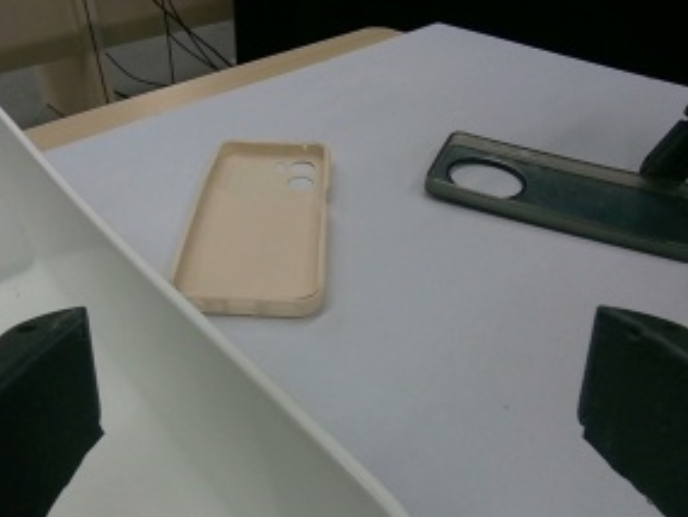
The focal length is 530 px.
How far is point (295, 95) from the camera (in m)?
0.476
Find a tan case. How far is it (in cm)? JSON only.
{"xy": [249, 271], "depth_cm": 29.2}
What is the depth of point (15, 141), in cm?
20.4
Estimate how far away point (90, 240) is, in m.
0.173
